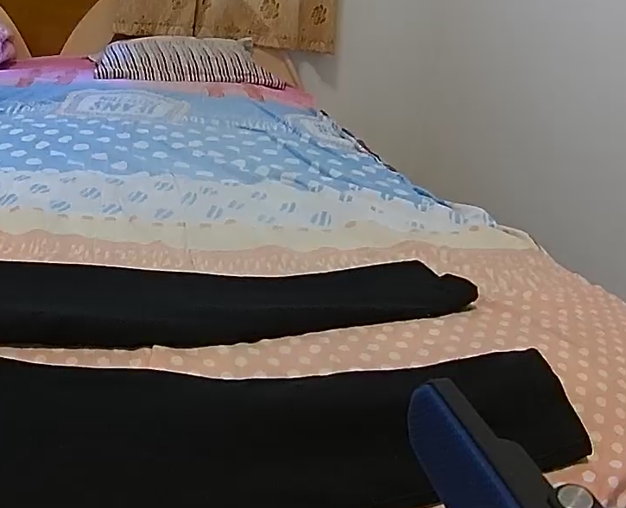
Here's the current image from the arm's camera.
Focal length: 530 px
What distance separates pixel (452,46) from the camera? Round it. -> The depth is 2.03 m.
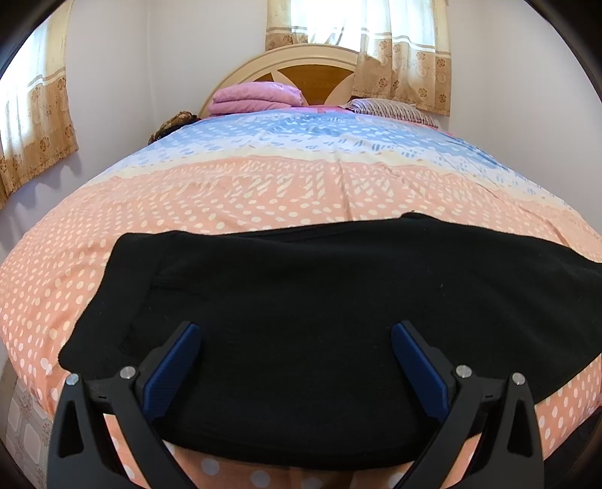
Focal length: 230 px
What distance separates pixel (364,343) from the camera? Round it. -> The depth is 0.11 m.
